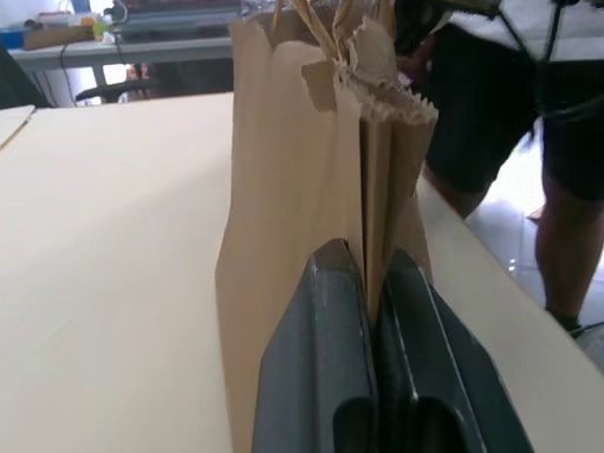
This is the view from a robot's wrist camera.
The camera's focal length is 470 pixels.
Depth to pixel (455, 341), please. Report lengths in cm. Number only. 7
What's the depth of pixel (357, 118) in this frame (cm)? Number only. 7
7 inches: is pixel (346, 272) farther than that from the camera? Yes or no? No.
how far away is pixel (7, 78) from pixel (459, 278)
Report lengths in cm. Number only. 125
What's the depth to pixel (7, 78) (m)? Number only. 1.14
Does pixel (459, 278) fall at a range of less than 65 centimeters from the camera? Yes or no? Yes.
